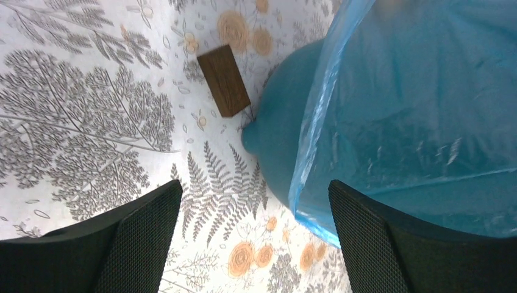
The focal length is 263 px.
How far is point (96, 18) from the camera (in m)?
0.169
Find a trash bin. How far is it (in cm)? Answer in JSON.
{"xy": [274, 140], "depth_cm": 24.4}
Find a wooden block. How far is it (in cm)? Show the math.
Position in the image: (223, 80)
Edge pixels: (212, 49), (239, 111)
Apparent span = √((239 - 212)² + (111 - 49)²) = 68 px
True span ≈ 5.9 cm
Distance = focal length × true span / apparent span = 263 × 5.9 / 68 = 22.8 cm
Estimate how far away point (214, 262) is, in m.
0.262
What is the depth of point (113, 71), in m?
0.179
